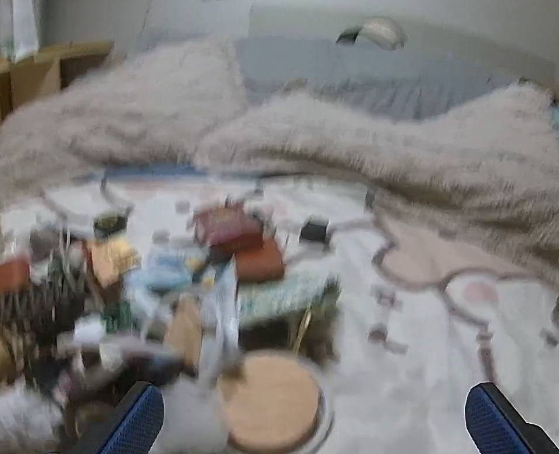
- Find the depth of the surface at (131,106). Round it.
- 72 cm, roughly.
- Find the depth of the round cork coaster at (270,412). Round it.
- 19 cm, roughly.
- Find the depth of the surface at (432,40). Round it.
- 107 cm, roughly.
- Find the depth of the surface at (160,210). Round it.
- 50 cm, roughly.
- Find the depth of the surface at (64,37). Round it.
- 120 cm, roughly.
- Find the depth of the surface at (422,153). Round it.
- 49 cm, roughly.
